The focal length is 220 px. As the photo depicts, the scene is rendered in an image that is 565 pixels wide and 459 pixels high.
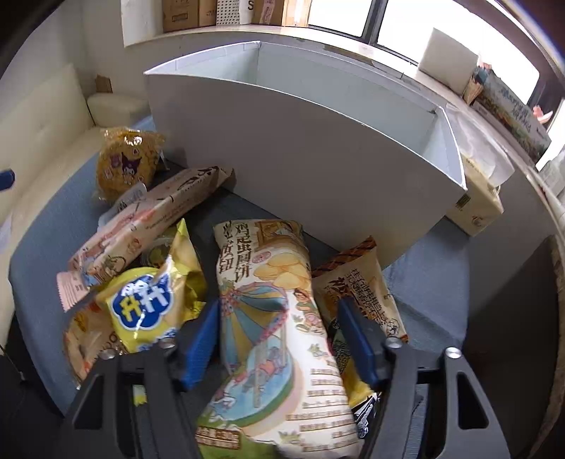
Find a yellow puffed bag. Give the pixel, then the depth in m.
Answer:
(148, 303), 0.101 m

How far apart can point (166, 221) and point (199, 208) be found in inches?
2.20

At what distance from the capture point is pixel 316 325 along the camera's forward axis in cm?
8.1

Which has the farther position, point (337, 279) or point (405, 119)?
point (405, 119)

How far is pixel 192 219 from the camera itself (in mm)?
196

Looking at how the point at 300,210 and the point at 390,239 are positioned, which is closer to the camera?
the point at 390,239

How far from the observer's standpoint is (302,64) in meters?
0.23

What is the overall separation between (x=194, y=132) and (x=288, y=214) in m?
0.12

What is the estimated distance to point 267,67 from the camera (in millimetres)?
262

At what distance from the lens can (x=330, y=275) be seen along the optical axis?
13.8 centimetres

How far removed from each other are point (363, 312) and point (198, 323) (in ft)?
0.33

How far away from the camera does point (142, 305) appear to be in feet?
0.33

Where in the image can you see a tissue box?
(476,186)

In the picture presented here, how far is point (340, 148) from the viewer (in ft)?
0.38

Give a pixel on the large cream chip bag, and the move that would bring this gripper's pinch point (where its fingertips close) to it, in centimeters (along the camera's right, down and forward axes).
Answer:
[268,318], offset (-0.5, -0.6, -4.3)

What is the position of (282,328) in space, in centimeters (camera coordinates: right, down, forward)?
(0.1, 3.1, 7.6)

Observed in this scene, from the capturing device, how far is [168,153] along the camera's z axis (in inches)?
8.77

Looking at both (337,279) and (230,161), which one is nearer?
(337,279)

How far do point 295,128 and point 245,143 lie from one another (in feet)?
0.16

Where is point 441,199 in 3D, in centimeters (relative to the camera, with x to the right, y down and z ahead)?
(9.6, -2.7, 9.9)
